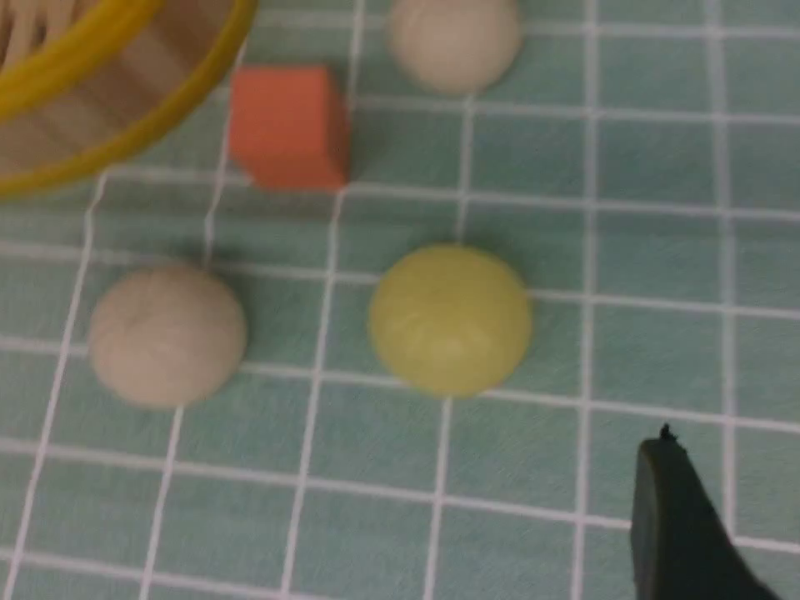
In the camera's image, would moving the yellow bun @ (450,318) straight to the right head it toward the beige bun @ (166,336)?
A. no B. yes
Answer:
A
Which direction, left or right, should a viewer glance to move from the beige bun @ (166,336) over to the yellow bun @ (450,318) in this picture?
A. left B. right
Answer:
B
